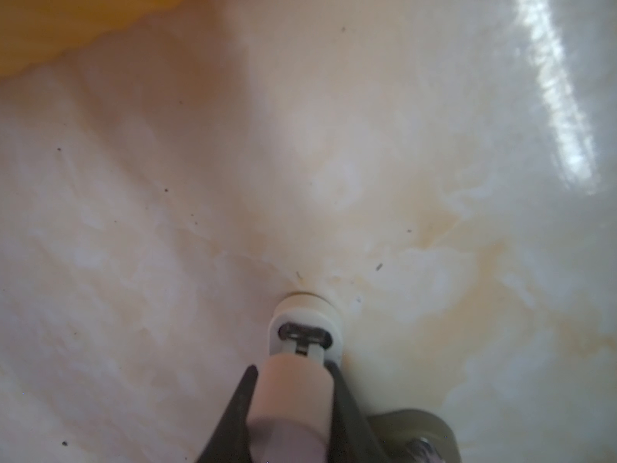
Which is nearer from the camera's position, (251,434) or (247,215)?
(251,434)

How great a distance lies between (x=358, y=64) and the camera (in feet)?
0.22

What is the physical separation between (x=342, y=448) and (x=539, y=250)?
71mm

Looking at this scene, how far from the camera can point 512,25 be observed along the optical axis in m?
0.06

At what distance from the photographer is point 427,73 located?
0.07 metres

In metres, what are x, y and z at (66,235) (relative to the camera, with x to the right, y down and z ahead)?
(-0.112, 0.002, 0.111)

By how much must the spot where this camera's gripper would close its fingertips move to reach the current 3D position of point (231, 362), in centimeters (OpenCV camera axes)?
(-2.9, 0.6, 2.5)

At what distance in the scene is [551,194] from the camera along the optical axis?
70 millimetres

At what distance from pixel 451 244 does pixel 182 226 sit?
9.2 centimetres

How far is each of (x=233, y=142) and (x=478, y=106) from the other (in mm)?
67

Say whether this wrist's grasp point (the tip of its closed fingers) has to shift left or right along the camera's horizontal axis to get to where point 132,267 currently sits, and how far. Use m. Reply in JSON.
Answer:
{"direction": "left", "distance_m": 0.071}

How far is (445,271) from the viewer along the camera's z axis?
0.273 feet

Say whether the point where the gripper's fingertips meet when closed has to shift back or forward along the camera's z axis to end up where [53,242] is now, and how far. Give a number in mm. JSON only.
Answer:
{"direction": "forward", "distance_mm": 21}

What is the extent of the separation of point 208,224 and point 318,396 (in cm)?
6.4

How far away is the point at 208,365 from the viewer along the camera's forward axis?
12.3 cm

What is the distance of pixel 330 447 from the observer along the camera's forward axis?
0.221ft

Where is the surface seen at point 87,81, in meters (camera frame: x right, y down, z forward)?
(-0.075, -0.048, 0.083)

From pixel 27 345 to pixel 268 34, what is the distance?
0.23m

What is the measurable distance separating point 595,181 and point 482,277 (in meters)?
0.03

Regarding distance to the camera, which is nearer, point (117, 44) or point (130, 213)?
point (117, 44)

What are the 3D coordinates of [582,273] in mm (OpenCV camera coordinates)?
(74, 11, 76)

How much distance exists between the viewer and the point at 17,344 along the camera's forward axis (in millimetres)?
156

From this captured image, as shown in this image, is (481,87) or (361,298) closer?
(481,87)

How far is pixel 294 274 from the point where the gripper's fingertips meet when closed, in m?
0.04

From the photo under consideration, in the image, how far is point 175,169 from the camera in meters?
0.09

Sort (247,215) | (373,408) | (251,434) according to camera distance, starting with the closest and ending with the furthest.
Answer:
(251,434) → (247,215) → (373,408)

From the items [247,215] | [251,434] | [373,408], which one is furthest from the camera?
[373,408]
